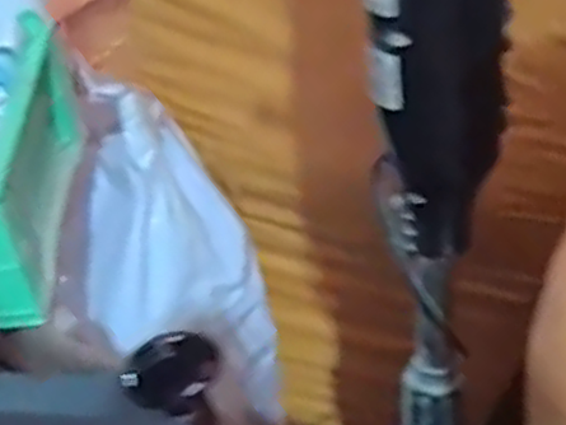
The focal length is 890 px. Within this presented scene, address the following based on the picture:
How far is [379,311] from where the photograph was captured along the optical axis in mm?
984

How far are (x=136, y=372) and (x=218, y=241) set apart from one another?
427 millimetres

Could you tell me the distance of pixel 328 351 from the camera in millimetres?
1118

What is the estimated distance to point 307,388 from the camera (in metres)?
1.127

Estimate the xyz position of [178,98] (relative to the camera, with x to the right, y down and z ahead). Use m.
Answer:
(-0.126, -0.135, 1.062)

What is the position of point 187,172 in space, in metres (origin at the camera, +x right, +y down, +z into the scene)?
(-0.089, -0.036, 0.816)

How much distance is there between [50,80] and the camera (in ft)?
2.105

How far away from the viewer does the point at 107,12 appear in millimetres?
1421

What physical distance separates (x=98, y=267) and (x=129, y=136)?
0.122m

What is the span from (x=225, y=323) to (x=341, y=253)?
0.186 m

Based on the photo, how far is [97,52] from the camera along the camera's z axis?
4.833 feet

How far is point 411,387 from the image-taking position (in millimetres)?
602

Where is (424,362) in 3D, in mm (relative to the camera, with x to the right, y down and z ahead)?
(93, 100, 598)

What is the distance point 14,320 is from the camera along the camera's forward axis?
0.532 meters

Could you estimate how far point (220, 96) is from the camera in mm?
1072
